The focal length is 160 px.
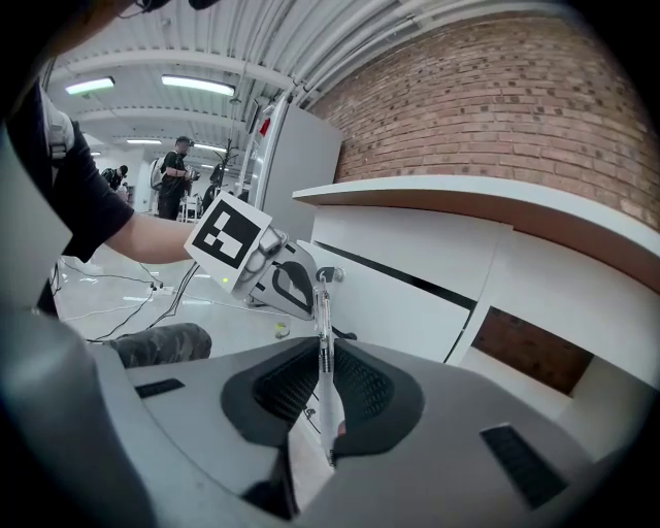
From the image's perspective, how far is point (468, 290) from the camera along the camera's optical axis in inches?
4.87

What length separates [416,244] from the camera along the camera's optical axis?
17.3 cm

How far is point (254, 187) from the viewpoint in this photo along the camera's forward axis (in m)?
1.027

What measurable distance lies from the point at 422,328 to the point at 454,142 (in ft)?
2.989

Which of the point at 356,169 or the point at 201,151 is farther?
the point at 201,151

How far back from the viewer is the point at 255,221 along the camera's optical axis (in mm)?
162

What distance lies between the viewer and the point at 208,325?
796mm

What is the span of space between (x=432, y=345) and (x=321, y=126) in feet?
4.715

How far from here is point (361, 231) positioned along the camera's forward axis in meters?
0.241

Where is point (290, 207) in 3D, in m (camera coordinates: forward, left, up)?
(1.072, 0.272, 0.394)

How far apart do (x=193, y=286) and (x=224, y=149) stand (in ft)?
17.348

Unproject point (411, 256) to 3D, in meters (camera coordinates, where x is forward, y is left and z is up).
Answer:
(0.177, -0.102, 0.008)

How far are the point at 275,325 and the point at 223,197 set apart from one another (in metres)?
1.027

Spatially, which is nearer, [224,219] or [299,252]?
[224,219]

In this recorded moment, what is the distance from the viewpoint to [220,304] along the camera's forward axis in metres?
1.029

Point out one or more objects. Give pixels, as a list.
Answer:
- clear pen (323,340)

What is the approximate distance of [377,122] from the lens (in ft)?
2.937
